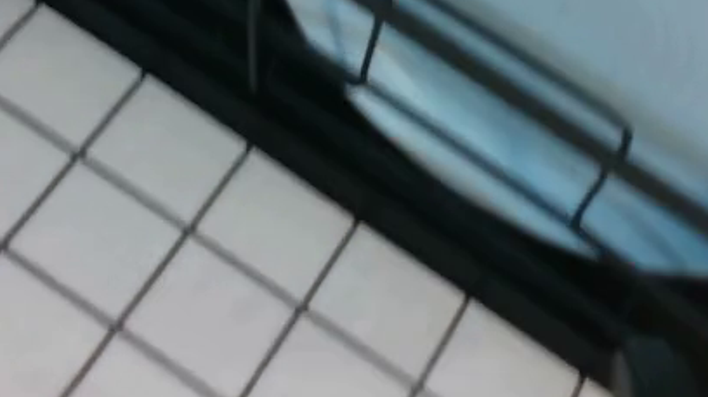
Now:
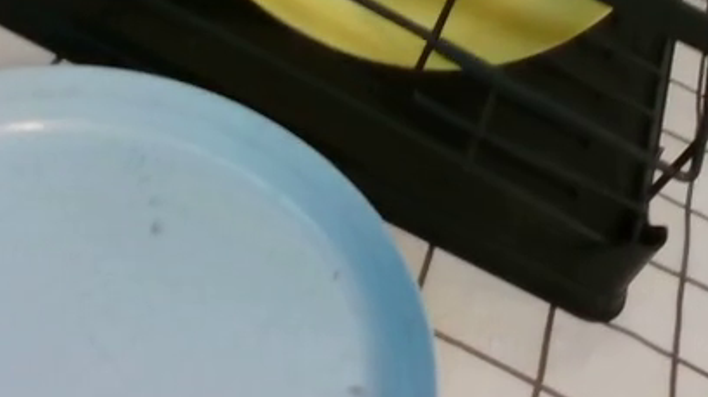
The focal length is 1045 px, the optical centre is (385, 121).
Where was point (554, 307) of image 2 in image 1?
out of view
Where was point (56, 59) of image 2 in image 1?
[248, 145]
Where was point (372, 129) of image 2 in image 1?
[530, 255]
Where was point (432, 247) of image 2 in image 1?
[583, 378]
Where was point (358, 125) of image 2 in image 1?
[516, 250]
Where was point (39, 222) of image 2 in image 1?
[206, 329]
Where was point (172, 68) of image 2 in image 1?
[345, 170]
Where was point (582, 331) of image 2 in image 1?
out of view
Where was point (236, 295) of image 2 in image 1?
out of view
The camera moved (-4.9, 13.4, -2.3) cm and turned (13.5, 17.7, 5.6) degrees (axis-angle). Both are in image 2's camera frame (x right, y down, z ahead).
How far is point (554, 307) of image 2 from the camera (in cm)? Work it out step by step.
Match in image 1: out of view, so can't triangulate
Depth by eye ≈ 38.7 cm
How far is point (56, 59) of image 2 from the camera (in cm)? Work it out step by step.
Match in image 1: (248, 145)
Lens distortion: small
Without the rotation = (248, 145) rotated by (-13.5, -17.7, -5.6) degrees = (-103, 447)
Disparity in y = 447 - 59 = 388 px
Pixels from centre = 447 - 121 = 326 px
Depth = (focal length * move down - pixels from centre * move ahead) / disparity = (1045 * 13.4 - 326 * (-2.3)) / 388 = (14003 - (-749.8)) / 388 = 14752.8 / 388 = 38.0 cm
